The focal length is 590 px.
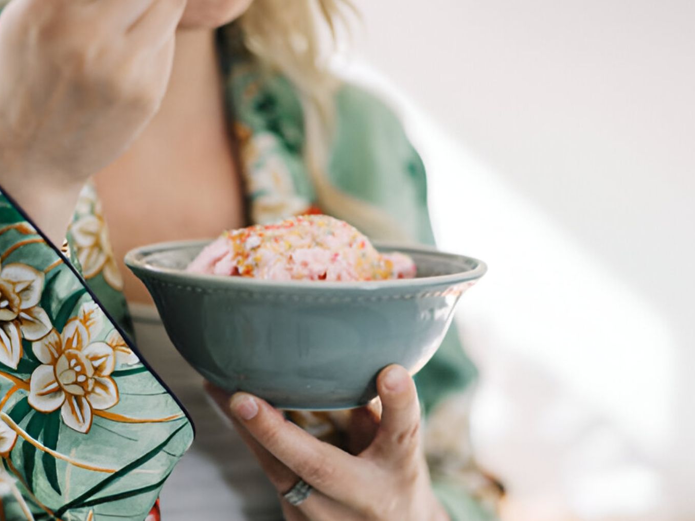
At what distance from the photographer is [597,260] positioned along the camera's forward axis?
135 cm

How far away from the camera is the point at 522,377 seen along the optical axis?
1464 mm

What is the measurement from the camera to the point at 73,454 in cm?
37

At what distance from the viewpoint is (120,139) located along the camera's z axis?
33cm

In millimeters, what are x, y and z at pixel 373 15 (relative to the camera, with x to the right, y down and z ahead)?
(50, -483, 1172)

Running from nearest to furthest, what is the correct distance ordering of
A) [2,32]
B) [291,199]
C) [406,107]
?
[2,32] → [291,199] → [406,107]

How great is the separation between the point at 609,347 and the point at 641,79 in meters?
0.61

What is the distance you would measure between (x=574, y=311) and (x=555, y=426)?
319 millimetres

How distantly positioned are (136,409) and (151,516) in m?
0.13

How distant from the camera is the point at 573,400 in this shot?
150cm

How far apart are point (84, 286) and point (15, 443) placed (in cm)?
11

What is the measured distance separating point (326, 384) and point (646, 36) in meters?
1.16

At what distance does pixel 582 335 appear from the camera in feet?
4.68

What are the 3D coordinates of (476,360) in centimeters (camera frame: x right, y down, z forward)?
(27, 21, 129)

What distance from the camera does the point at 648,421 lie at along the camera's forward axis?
1491 millimetres

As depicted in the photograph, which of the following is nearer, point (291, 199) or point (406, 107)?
point (291, 199)

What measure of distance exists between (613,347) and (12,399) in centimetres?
139

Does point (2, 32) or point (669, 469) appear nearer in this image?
point (2, 32)

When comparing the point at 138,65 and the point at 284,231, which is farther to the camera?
the point at 284,231

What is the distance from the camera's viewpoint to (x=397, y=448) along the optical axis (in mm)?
506

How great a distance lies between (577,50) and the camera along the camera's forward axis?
123 centimetres

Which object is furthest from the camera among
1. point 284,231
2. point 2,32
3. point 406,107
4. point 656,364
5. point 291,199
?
point 656,364

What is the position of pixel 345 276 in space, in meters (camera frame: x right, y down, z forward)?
(0.00, 0.01, 0.43)
